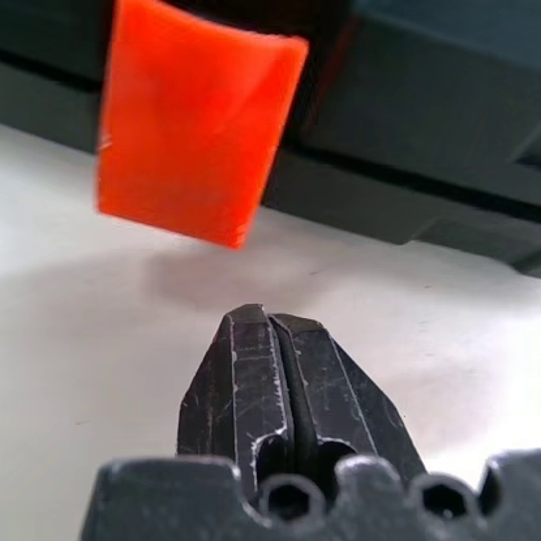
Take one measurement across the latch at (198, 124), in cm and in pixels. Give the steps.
True size ≈ 2.8 cm
Endpoints: (101, 99), (278, 146)
Size in the image = √((278 - 101)² + (146 - 99)²) = 183 px
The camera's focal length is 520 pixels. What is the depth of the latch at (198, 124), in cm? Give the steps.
Depth = focal length × true size / size in the image = 520 × 2.8 / 183 = 8.0 cm
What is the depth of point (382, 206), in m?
0.115
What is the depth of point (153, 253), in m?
0.126
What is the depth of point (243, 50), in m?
0.071
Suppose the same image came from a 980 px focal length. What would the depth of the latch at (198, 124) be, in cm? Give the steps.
Depth = focal length × true size / size in the image = 980 × 2.8 / 183 = 15.0 cm
